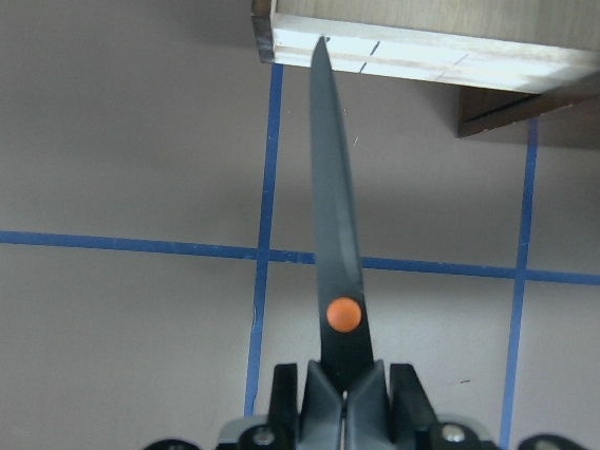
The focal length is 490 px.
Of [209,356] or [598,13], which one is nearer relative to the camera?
[598,13]

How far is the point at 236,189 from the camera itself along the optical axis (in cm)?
41.5

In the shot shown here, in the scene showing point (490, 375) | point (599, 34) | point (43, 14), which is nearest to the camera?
point (599, 34)

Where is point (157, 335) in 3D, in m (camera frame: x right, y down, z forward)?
(-0.120, 0.093, 0.415)

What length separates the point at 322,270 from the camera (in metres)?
0.152

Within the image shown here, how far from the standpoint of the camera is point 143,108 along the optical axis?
40.3 cm

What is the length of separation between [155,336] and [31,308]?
10.2 centimetres

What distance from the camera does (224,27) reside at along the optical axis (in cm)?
40.6

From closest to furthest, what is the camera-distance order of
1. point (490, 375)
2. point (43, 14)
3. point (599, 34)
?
point (599, 34) < point (43, 14) < point (490, 375)

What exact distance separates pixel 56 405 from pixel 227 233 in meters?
0.199

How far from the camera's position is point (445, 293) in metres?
0.443

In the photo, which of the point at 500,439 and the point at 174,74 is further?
the point at 500,439

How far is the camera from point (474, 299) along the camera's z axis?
17.58 inches

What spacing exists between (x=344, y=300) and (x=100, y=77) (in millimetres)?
337

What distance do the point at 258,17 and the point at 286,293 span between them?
239mm

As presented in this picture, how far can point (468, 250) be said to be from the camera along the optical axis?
44.3 cm

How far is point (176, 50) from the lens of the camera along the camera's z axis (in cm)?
40.3

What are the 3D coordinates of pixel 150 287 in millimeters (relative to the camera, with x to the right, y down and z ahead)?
(-125, 53, 412)

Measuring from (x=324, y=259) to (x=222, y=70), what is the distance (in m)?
0.301

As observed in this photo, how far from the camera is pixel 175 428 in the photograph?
421 mm

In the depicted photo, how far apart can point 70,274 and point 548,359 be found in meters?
0.435

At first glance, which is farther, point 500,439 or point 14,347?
point 500,439

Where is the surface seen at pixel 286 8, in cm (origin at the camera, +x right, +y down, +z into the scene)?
(-0.7, -12.1, 27.2)
